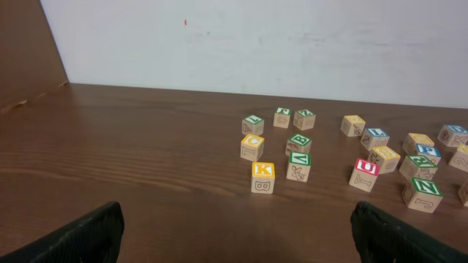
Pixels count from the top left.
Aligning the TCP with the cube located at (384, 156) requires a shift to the right.
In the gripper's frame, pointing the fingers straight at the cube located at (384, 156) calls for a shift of 22.3 cm to the right and 11.7 cm down.
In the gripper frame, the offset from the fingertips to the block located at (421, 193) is 23.1 cm to the right, 12.5 cm down and 15.9 cm forward.
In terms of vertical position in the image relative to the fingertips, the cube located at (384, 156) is further up.
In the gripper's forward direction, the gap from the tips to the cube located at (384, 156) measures 23.1 cm.
